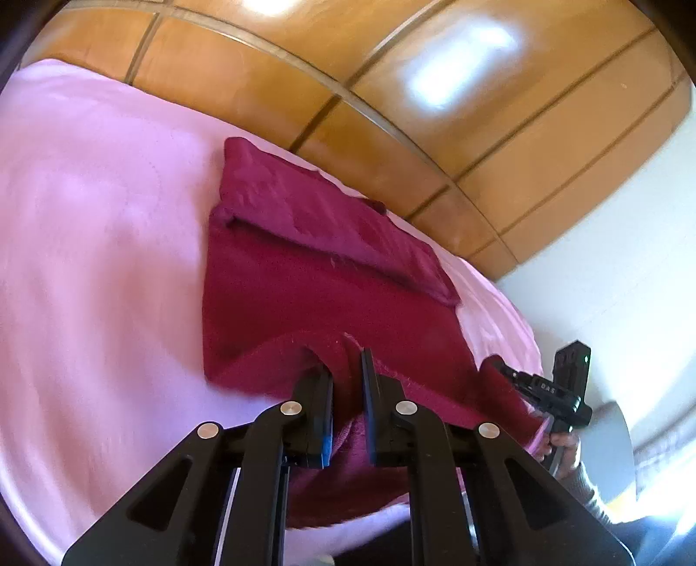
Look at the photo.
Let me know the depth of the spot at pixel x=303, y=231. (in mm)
266 mm.
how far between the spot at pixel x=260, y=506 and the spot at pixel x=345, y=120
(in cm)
56.3 cm.
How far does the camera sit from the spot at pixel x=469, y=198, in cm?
69.9 cm.
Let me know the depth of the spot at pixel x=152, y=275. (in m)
0.167 m.
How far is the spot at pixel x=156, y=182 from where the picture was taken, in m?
0.206 m.
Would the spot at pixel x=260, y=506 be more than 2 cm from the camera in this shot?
Yes.
